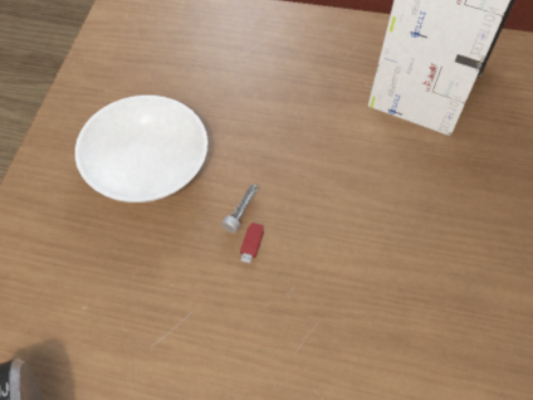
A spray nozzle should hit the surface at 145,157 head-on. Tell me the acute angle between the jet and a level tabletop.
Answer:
90 deg
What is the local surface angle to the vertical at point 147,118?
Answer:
49 deg
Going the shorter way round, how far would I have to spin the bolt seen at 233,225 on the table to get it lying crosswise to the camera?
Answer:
63 deg
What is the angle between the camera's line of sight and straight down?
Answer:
32 deg
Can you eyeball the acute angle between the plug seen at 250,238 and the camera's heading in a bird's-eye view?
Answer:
12 deg
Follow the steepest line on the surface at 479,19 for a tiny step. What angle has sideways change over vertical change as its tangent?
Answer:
0 deg
